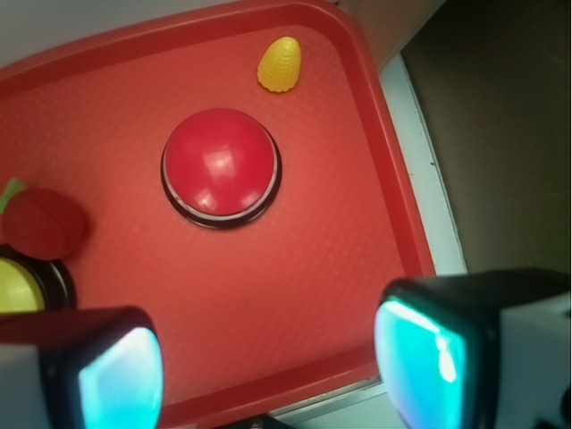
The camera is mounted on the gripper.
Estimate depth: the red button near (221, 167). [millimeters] 181
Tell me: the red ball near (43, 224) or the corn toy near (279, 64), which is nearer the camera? red ball
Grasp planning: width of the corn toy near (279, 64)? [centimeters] 2.8
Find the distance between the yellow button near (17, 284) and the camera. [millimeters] 172
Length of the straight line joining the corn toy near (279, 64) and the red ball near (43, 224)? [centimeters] 18.2
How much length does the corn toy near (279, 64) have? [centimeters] 4.1
